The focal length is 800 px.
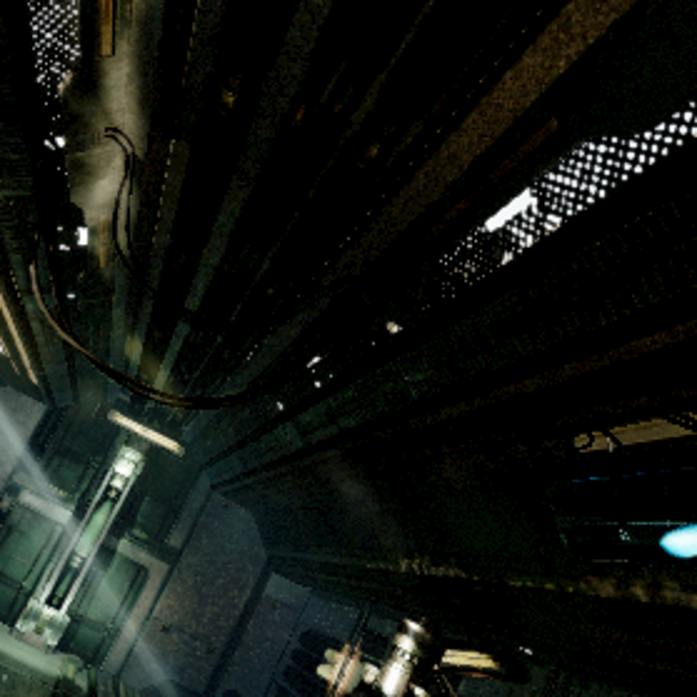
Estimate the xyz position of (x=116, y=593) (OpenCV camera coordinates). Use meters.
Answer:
(-4.54, 4.77, 14.64)

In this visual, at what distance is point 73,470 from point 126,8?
12339mm

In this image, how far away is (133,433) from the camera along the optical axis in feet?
49.0

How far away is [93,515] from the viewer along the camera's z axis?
1445cm

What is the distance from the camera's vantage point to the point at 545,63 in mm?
3406

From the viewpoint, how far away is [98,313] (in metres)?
9.31

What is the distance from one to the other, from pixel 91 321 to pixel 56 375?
10.6 feet

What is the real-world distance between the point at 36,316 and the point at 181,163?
12.9ft

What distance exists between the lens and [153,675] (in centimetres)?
1449

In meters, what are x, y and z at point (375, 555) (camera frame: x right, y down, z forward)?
(0.28, 2.52, 9.51)

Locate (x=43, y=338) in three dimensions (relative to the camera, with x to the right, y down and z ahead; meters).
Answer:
(-3.96, -0.11, 9.92)

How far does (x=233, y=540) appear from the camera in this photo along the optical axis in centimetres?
1555

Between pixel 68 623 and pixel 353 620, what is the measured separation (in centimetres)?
565

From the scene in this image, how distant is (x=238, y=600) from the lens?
50.2 feet

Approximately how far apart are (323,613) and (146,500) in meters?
4.10

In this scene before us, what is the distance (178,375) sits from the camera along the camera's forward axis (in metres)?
11.1

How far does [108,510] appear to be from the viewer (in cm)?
1453
